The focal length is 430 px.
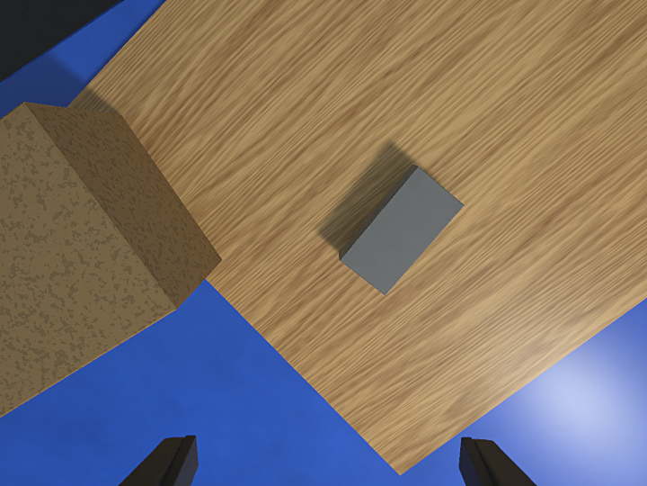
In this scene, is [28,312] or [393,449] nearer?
[28,312]

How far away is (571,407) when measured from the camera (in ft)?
0.93

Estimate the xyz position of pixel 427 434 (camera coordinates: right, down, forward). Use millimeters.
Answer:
(70, 129, 287)

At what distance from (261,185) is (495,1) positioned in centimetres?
16.1

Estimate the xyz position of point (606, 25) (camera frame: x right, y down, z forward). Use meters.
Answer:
(0.152, -0.117, 0.229)

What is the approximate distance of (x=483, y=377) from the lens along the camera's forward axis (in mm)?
277

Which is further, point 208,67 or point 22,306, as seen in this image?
point 208,67

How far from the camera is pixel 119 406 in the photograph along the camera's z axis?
0.947 feet

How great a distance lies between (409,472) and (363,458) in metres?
0.03

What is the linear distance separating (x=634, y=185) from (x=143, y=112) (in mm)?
287

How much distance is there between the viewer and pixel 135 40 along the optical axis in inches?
9.23

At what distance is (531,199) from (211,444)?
0.860 ft

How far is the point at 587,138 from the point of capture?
24.3 cm

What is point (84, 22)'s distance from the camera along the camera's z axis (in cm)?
82.2

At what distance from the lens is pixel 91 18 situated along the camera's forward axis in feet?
2.69

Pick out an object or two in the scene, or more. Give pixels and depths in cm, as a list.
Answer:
- block (400, 229): 23.8 cm
- box (84, 244): 17.6 cm

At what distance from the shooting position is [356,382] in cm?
28.0

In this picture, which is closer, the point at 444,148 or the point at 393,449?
the point at 444,148
